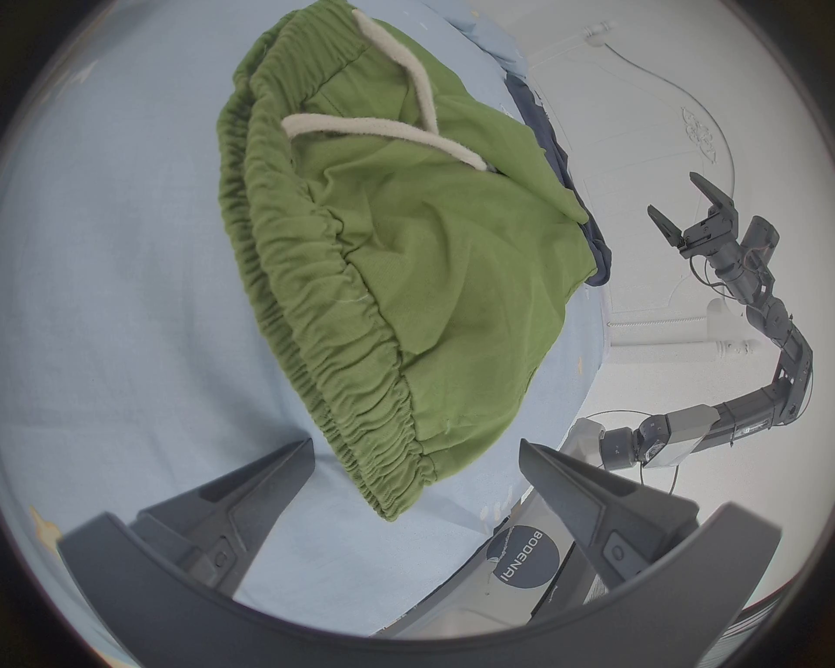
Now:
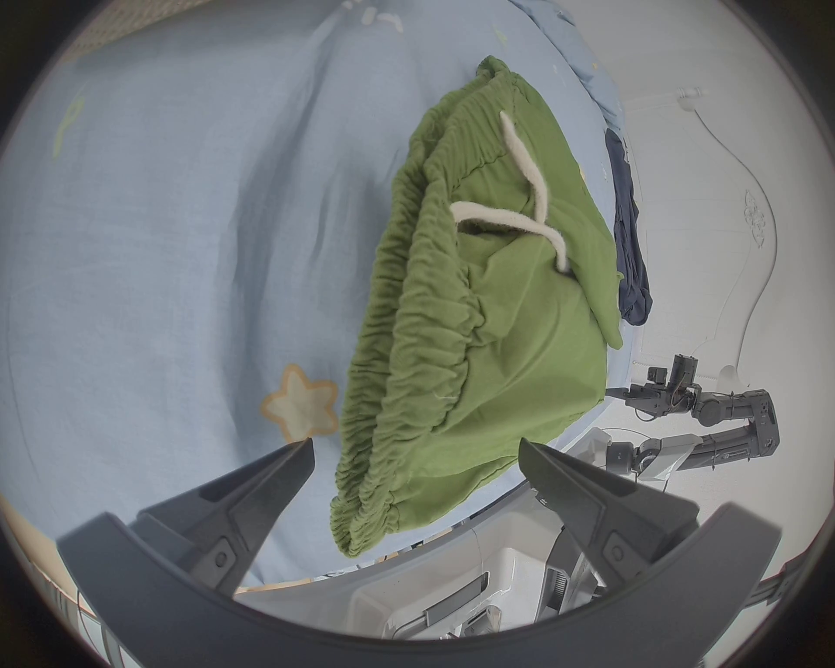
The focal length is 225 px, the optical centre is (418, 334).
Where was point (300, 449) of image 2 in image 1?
on the gripper
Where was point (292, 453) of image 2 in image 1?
on the gripper
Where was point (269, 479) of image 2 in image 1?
on the gripper
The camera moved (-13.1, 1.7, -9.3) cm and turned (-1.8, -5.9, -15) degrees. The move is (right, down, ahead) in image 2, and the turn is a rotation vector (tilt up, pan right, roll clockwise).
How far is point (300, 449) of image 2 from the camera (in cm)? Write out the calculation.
Same point in image 1: it moves with the camera, so can't triangulate
Depth by eye ≈ 7.6 cm
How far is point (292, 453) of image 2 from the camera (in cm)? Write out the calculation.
Same point in image 1: it moves with the camera, so can't triangulate
Depth by eye ≈ 7.0 cm
